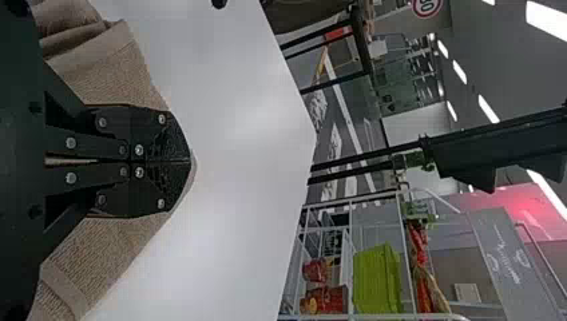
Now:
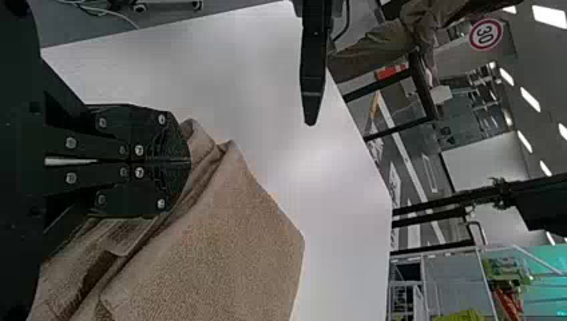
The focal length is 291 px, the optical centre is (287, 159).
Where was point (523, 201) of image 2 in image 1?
[438, 152]
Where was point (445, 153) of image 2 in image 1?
[385, 119]
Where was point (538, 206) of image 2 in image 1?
[449, 157]
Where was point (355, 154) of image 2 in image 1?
[277, 79]
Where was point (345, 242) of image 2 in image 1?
[257, 152]
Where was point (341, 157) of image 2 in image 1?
[261, 75]
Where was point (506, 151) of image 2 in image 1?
[436, 120]
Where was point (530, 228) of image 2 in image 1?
[441, 176]
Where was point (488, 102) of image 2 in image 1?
[426, 72]
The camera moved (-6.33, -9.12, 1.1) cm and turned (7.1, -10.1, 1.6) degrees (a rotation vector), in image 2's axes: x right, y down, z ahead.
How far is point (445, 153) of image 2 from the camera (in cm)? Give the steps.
Match in image 1: (385, 119)
Lens distortion: small
Corrected for the turn = (385, 119) rotated by (-7.1, 10.1, -1.6) degrees = (444, 150)
Parallax in y = 150 - 153 = -3 px, too small to triangulate
Estimated depth ≈ 953.4 cm
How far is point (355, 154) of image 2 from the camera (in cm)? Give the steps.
Match in image 1: (277, 79)
Lens distortion: small
Corrected for the turn = (277, 79) rotated by (-7.1, 10.1, -1.6) degrees = (327, 116)
Parallax in y = 116 - 154 = -38 px
Pixels from centre = 116 - 159 = -43 px
Depth = (focal length × move down - pixels from centre × move ahead) / parallax = (291 × (-9.12) - (-43) × 1.1) / (-38) = (-2653.92 - (-47.3)) / (-38) = -2606.62 / (-38) = 68.6 cm
